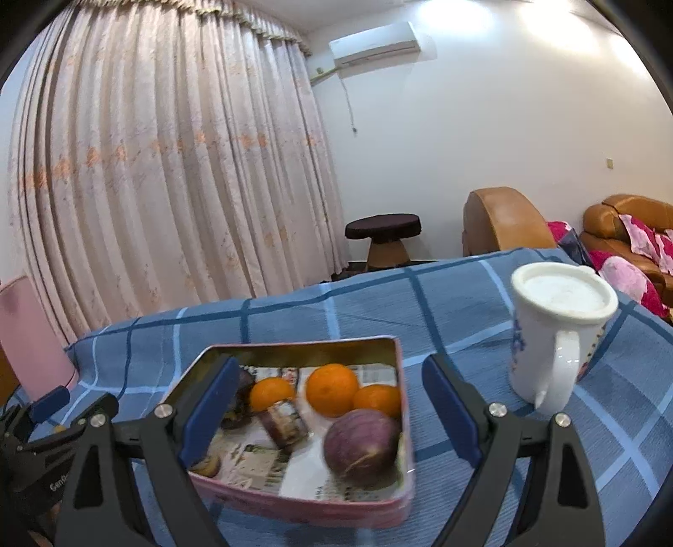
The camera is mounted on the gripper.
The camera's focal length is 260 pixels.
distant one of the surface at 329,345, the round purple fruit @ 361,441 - The surface at 329,345
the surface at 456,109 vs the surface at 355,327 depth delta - 1.4 meters
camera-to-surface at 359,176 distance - 2.3 meters
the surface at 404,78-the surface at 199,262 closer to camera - The surface at 199,262
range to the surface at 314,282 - 2.2 meters
